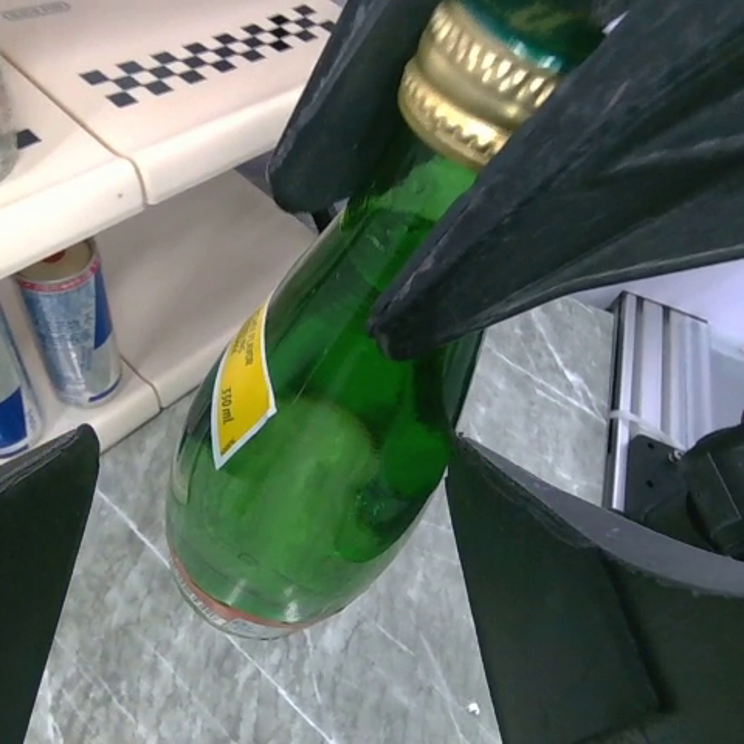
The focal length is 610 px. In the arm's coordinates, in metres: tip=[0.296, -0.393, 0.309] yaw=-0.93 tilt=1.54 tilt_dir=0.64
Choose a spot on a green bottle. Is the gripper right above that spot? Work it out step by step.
Green bottle: at (315, 445)
Spot straight below the gripper: (269, 448)
Error right in the image: about 0.006 m
Error up in the image: about -0.016 m
Image right, in the arm's axes = (cos(yaw), sin(yaw)) = (cos(-0.93), sin(-0.93)) = (0.598, -0.802)
Image up, in the arm's axes = (-sin(yaw), cos(yaw)) = (0.802, 0.598)
Move = error right * image right + error up * image up = 0.006 * (0.598, -0.802) + (-0.016) * (0.802, 0.598) = (-0.009, -0.014) m
Goal = tip + move = (0.296, -0.393) + (-0.009, -0.014) = (0.287, -0.407) m
Distance to move = sqrt((-0.009)^2 + (-0.014)^2) = 0.017 m
Lined up (within 0.02 m)? 0.017 < 0.02, so yes
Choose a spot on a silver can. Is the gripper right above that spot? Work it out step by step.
Silver can: at (64, 290)
Spot straight below the gripper: (269, 448)
Error right in the image: about -0.110 m
Error up in the image: about 0.170 m
Image right, in the arm's axes = (cos(yaw), sin(yaw)) = (cos(-0.93), sin(-0.93)) = (0.598, -0.802)
Image up, in the arm's axes = (-sin(yaw), cos(yaw)) = (0.802, 0.598)
Move = error right * image right + error up * image up = -0.110 * (0.598, -0.802) + 0.170 * (0.802, 0.598) = (0.071, 0.190) m
Goal = tip + move = (0.296, -0.393) + (0.071, 0.190) = (0.367, -0.203) m
Distance to move = sqrt(0.071^2 + 0.190^2) = 0.203 m
Lined up (within 0.02 m)? 0.203 >= 0.02, so no
